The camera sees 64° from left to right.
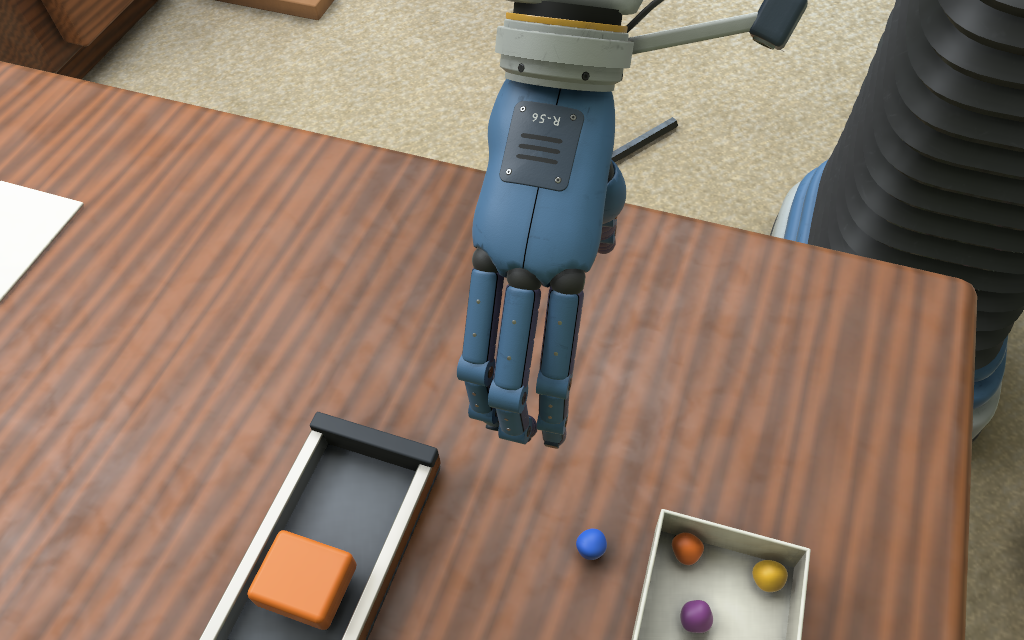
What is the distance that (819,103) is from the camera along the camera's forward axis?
6.793 ft

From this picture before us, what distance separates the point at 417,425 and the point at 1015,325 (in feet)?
4.818

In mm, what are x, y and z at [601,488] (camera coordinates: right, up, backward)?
(73, -138, -673)

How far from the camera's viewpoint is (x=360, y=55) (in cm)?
224.1

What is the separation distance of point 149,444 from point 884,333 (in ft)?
2.167

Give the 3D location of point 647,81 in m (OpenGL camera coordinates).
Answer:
(0.353, 0.621, -2.140)

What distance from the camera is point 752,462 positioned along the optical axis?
681 mm

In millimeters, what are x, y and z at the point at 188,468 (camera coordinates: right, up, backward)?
(-274, -126, -695)

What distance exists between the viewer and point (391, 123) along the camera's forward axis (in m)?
2.081

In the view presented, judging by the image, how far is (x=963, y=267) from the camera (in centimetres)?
119.7

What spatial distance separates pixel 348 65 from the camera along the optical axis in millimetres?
2218

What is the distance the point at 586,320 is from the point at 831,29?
185.0cm

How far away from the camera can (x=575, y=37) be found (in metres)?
0.365

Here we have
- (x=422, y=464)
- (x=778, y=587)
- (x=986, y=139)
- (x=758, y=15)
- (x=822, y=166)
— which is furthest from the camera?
(x=822, y=166)

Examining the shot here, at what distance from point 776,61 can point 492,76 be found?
750 millimetres

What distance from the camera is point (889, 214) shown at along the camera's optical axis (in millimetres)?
1162

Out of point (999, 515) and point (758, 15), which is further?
point (999, 515)

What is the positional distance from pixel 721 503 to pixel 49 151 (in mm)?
811

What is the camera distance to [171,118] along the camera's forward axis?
0.949m

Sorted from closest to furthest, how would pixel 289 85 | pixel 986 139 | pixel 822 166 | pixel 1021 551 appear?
pixel 986 139 → pixel 1021 551 → pixel 822 166 → pixel 289 85

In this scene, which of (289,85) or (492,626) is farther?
(289,85)

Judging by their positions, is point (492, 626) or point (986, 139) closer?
point (492, 626)

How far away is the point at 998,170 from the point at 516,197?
89.4 centimetres
